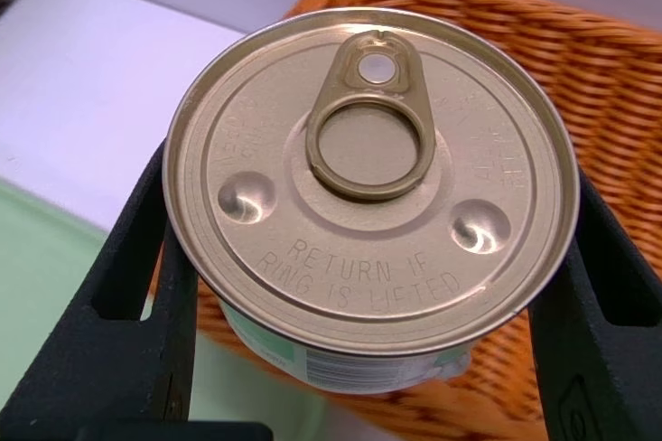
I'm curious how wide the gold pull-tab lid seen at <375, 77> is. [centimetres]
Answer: 2.0 cm
